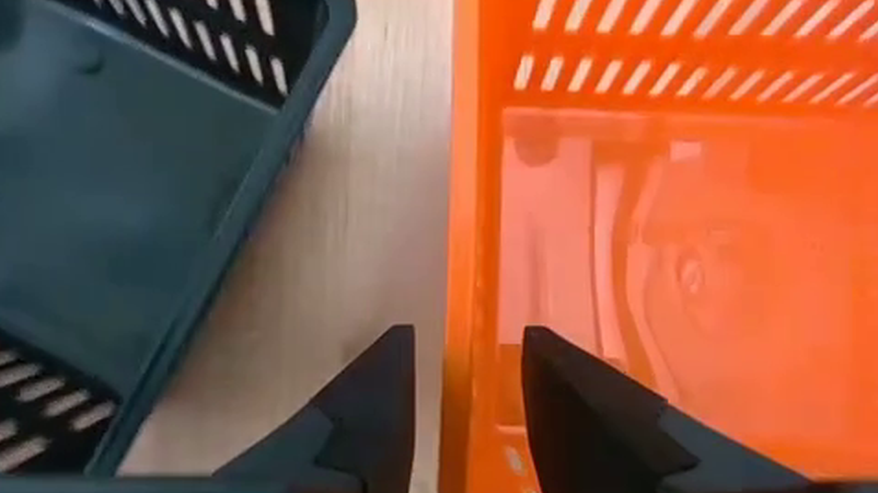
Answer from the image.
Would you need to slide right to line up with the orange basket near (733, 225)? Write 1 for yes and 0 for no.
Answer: 1
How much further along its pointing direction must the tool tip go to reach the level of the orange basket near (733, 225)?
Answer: 56mm
